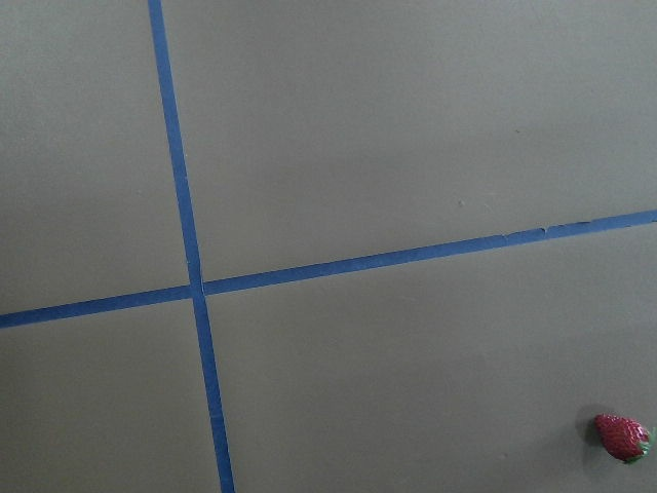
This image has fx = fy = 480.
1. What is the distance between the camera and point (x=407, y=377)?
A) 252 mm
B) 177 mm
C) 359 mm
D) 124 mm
C)
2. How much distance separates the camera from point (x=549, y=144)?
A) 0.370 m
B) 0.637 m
A)
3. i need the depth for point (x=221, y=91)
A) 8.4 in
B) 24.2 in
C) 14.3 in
C)
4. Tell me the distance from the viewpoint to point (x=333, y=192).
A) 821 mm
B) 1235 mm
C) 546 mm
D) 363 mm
D)
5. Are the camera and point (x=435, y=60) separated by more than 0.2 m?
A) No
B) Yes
B)
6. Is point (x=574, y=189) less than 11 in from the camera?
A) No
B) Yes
A)
